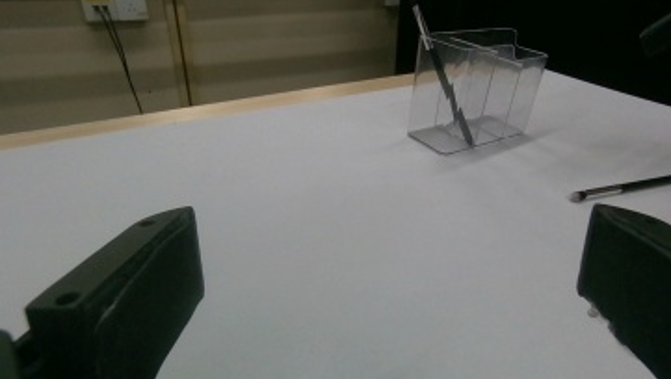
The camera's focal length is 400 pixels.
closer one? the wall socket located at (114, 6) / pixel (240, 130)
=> Pixel (240, 130) is in front.
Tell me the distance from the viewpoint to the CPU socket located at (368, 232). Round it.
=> No CPU socket in view, so I can't say.
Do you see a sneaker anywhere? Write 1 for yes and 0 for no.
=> 0
